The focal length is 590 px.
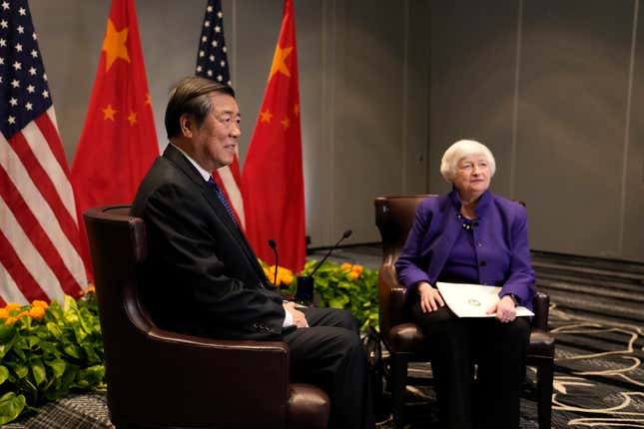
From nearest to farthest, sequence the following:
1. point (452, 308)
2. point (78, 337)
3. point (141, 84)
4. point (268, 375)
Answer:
1. point (268, 375)
2. point (452, 308)
3. point (78, 337)
4. point (141, 84)

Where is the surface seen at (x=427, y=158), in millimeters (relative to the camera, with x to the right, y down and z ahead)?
(1567, -835, 8711)

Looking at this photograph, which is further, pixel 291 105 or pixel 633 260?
pixel 633 260

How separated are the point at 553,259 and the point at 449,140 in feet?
7.71

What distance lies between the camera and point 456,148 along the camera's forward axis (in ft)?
8.34

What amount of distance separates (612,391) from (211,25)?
148 inches

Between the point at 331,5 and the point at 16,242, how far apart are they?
4.92m

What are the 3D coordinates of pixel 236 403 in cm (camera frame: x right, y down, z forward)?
(-23, 51, 159)

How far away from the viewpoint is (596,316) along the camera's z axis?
14.4ft

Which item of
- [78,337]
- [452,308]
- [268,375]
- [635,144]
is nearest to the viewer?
[268,375]

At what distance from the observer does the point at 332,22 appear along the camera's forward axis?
718 cm

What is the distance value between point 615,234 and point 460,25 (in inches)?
138

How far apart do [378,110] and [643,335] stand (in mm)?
4769

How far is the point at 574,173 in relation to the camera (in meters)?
7.14

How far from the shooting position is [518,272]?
238cm

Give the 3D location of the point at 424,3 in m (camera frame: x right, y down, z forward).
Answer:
(1.47, -3.02, 8.42)

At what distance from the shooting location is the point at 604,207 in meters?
6.90

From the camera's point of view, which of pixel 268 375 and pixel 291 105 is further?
pixel 291 105

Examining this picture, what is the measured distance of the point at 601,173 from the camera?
272 inches

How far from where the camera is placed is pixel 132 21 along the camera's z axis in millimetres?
4105

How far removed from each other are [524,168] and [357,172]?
2148 mm

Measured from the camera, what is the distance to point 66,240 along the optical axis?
371 cm

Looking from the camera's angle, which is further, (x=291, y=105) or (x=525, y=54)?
(x=525, y=54)
